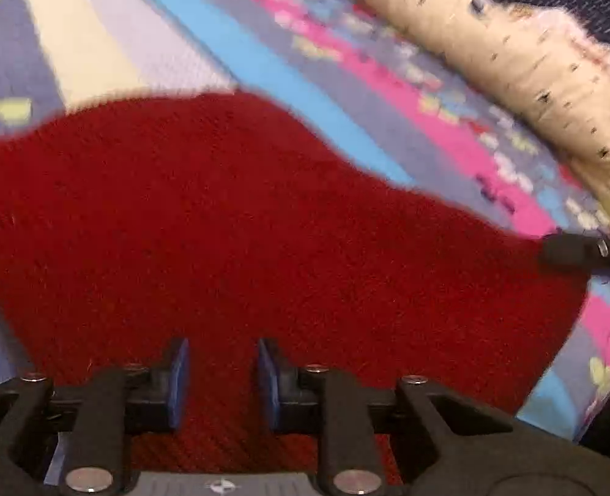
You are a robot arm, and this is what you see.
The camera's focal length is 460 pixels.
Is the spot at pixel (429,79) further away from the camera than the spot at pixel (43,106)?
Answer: Yes.
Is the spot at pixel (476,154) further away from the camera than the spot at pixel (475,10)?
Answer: No.
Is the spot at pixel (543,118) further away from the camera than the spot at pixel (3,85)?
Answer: Yes.
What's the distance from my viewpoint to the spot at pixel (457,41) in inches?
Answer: ~31.5 inches.
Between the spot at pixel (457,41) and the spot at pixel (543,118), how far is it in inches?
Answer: ~8.9 inches.
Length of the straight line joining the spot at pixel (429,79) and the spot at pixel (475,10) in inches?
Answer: ~9.4 inches.
